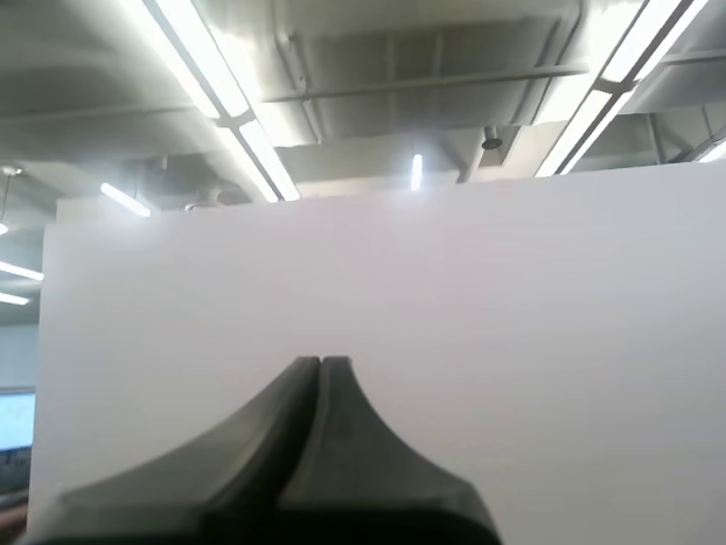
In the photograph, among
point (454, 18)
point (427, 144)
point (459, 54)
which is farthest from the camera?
point (427, 144)

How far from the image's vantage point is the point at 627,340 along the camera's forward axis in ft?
1.84

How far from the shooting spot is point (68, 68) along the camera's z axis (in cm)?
213.1

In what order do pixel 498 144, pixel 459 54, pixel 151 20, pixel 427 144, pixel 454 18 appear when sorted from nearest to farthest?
1. pixel 151 20
2. pixel 454 18
3. pixel 459 54
4. pixel 498 144
5. pixel 427 144

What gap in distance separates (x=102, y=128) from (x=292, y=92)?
1.15m

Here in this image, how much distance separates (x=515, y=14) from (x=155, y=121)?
195.4 cm

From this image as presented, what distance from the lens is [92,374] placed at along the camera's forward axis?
61.2cm

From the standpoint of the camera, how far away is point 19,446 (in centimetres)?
329.2

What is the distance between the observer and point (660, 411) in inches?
21.26

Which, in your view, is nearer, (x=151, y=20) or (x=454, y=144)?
(x=151, y=20)

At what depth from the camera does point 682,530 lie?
512 mm

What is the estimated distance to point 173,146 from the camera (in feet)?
9.32

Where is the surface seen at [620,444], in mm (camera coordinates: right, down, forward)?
(310, 207, 536)

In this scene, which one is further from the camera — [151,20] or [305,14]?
[305,14]

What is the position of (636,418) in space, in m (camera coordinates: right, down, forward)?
(0.333, 0.178, 0.541)

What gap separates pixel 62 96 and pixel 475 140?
9.704ft

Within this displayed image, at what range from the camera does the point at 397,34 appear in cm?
202.3

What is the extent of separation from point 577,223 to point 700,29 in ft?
7.17

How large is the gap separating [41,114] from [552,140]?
360.1 cm

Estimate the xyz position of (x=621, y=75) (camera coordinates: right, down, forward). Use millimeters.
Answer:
(1215, -928, 2077)

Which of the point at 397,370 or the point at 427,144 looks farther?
the point at 427,144

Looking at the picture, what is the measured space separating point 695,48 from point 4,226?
215.85 inches

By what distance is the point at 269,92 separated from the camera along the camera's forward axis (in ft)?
7.77
